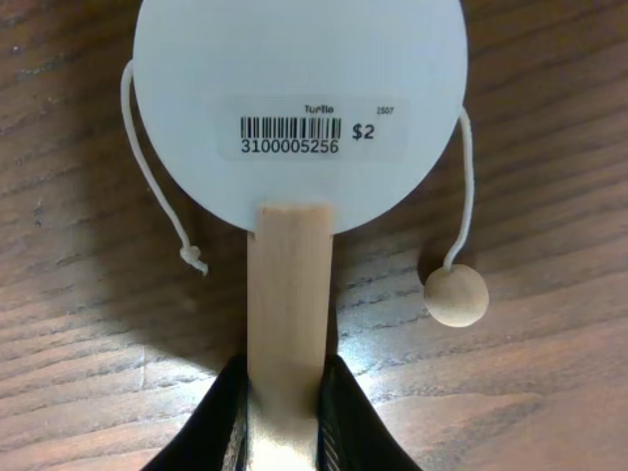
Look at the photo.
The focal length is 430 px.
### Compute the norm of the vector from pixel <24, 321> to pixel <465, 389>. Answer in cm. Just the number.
10.1

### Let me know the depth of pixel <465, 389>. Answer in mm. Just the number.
104

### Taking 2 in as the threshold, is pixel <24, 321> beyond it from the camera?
yes

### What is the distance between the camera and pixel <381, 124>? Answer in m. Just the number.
0.066

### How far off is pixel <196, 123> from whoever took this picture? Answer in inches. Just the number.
2.5

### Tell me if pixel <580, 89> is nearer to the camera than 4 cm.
no

